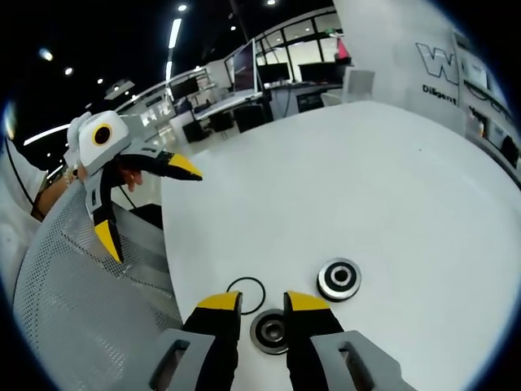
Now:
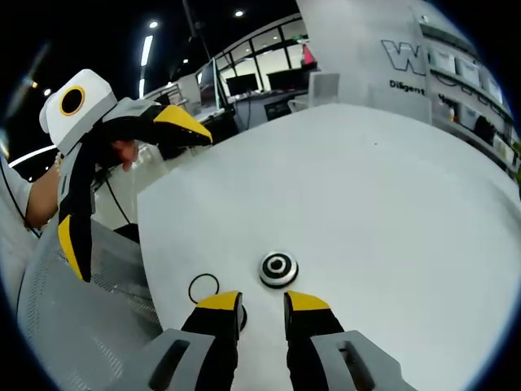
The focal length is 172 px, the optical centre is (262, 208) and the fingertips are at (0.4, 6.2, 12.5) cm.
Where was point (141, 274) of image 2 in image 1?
[163, 265]
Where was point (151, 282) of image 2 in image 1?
[176, 277]
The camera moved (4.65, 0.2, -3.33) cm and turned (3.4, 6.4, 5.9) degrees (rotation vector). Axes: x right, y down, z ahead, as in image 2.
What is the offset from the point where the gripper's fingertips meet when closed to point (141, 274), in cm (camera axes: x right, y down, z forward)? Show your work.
Match in image 1: (163, 265)
Lens distortion: too large to triangulate
Estimated depth ≈ 24.8 cm
Right of the camera ≈ -22.8 cm
Down from the camera ≈ 12.5 cm
From the fingertips = (right, down, depth) - fingertips = (-22.8, 12.5, 24.8) - (0.4, 6.2, 12.5) = (-23.2, 6.3, 12.3) cm
Between the fingers? no
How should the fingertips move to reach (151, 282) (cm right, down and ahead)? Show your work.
Match in image 1: (176, 277)
Lens distortion: too large to triangulate
Estimated depth ≈ 20.4 cm
Right of the camera ≈ -16.7 cm
Down from the camera ≈ 11.1 cm
From the fingertips = (right, down, depth) - fingertips = (-16.7, 11.1, 20.4) - (0.4, 6.2, 12.5) = (-17.1, 4.9, 7.9) cm
Between the fingers? no
